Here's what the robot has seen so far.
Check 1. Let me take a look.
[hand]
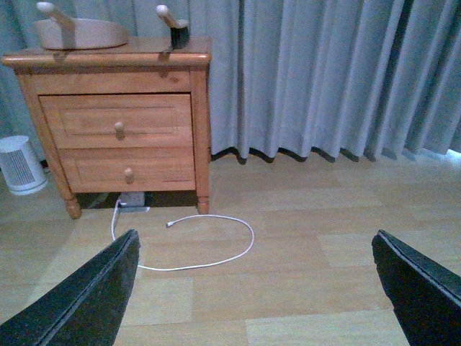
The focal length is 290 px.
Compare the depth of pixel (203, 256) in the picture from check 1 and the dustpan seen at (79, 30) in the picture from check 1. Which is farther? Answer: Pixel (203, 256) in the picture from check 1.
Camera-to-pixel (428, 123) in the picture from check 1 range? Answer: 1.033 m.
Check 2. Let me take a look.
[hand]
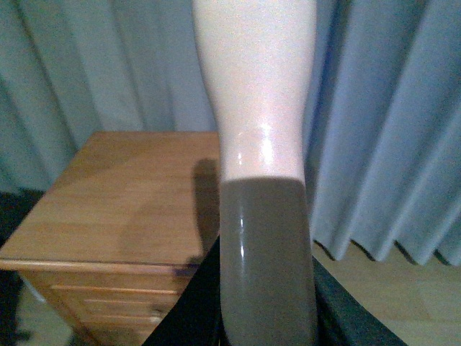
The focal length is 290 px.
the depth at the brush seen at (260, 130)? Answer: 0.078 m.
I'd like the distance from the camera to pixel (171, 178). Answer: 0.586 m.
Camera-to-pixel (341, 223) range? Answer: 0.785 m.
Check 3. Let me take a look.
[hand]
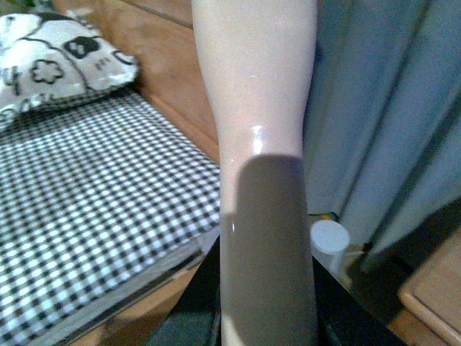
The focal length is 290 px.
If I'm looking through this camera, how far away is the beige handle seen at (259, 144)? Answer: 0.077 m.
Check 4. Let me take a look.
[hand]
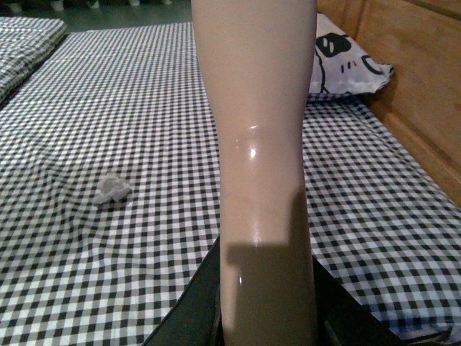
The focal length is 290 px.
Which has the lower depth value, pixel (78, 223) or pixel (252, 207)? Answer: Pixel (252, 207).
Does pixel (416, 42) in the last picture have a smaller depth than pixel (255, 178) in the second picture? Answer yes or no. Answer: No.
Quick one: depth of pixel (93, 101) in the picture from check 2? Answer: 0.684 m.
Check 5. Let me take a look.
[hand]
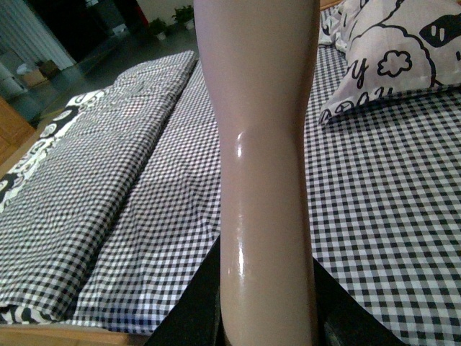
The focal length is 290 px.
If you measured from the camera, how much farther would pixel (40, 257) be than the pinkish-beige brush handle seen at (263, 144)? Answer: 0.666 m.
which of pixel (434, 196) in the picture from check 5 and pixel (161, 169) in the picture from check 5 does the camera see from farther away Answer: Pixel (161, 169) in the picture from check 5.
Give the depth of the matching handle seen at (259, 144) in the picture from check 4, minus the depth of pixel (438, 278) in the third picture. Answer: -0.347 m.
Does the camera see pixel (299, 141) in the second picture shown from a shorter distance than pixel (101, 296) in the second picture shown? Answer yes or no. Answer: Yes.
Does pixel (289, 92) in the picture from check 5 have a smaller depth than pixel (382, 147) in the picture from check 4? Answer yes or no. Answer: Yes.
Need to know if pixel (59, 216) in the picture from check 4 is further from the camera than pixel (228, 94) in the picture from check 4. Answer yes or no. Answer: Yes.
